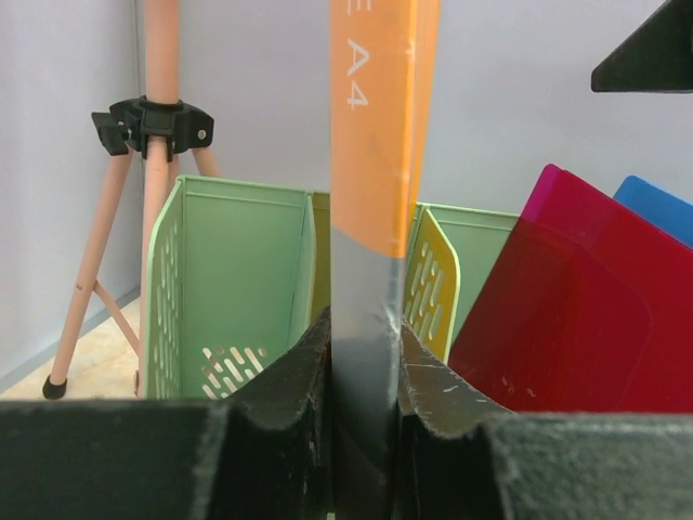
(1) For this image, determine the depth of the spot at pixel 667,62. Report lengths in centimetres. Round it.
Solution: 25 centimeters
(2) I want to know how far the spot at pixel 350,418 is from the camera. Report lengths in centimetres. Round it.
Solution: 9 centimeters
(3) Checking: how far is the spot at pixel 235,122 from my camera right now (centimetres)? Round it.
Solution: 59 centimeters
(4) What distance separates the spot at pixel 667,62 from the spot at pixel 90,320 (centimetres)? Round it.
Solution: 62 centimeters
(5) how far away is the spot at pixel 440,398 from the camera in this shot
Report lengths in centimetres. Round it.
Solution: 8 centimeters
